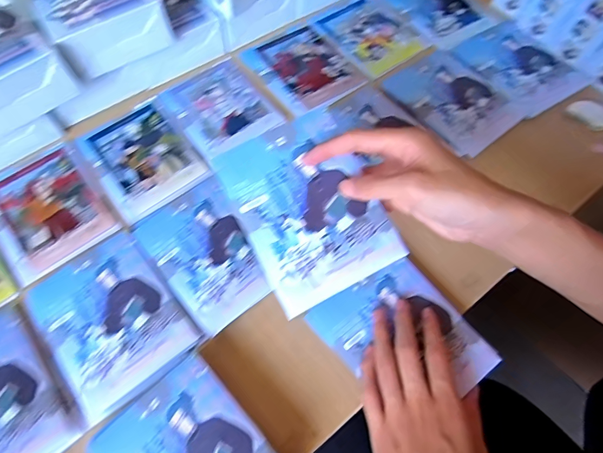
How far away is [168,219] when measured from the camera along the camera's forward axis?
416 millimetres

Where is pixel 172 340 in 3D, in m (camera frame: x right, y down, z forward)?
(-0.119, 0.105, 0.362)

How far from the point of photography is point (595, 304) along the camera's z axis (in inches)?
12.63

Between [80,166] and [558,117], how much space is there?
564mm

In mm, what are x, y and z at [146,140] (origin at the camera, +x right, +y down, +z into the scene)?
(-183, -101, 462)

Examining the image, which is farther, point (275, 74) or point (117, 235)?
point (275, 74)

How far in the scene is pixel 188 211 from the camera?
1.369 feet

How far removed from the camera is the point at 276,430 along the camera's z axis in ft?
1.116

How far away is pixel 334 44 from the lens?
0.526 metres

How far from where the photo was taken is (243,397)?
351 millimetres

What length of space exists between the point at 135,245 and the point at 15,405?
0.167 metres

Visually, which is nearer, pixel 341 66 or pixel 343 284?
pixel 343 284

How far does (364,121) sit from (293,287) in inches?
9.88

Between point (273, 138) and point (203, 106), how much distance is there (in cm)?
20.2

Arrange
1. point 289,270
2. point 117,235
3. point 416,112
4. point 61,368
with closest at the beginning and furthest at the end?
1. point 289,270
2. point 61,368
3. point 117,235
4. point 416,112

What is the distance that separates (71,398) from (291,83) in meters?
0.412

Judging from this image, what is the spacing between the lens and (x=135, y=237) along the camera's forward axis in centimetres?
40.8

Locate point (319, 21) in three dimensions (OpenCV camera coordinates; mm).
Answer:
(25, -283, 543)

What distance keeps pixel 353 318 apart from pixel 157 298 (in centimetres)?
18.8

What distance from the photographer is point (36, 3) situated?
1.303ft

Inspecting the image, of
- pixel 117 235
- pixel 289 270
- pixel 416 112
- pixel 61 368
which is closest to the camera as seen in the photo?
pixel 289 270

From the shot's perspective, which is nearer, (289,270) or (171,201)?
(289,270)

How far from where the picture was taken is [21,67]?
369mm
